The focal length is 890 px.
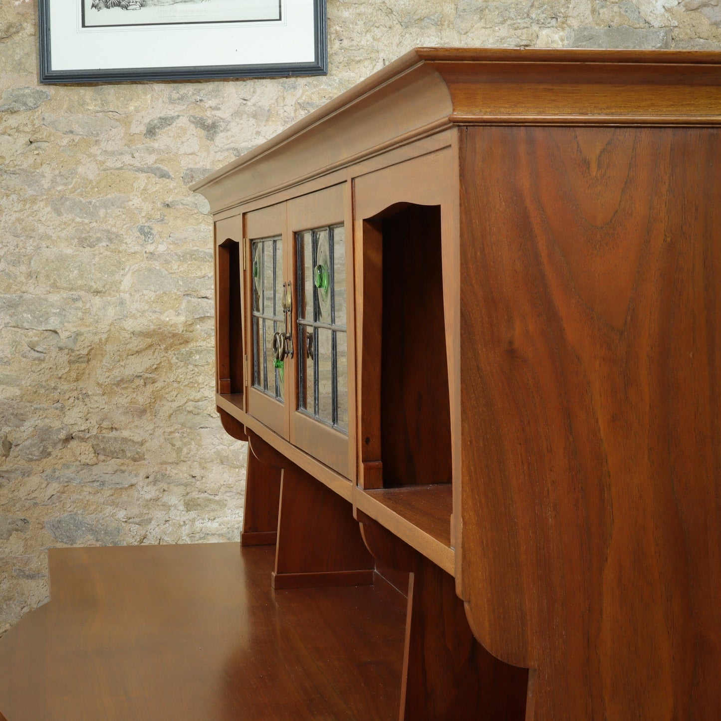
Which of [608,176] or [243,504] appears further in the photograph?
[243,504]

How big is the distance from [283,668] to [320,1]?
93.0 inches

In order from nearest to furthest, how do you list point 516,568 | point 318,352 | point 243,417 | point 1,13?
point 516,568
point 318,352
point 243,417
point 1,13

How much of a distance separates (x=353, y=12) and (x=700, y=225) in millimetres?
2551

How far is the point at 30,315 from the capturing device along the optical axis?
3.16 metres

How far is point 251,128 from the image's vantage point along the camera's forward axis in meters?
3.20

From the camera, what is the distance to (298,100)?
10.5ft

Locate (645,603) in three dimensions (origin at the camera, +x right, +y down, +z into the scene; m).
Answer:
(0.29, 0.25, 0.90)

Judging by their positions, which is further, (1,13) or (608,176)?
(1,13)

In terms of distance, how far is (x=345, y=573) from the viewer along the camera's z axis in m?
2.06

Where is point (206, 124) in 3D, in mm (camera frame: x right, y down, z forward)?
(-552, -846, 3186)

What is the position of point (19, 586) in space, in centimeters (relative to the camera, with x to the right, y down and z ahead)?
(-123, 82, 321)

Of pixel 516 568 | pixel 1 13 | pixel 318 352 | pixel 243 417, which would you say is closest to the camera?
pixel 516 568

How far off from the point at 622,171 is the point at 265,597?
143 centimetres

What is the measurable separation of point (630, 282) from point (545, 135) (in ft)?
0.55

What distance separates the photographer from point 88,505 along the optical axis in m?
3.22

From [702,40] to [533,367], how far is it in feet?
9.30

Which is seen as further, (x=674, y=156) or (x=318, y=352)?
(x=318, y=352)

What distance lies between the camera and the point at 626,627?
901 mm

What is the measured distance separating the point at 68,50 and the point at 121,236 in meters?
0.67

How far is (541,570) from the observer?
0.88 m

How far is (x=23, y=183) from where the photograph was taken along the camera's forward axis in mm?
3135

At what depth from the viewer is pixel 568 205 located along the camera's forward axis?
0.88 metres
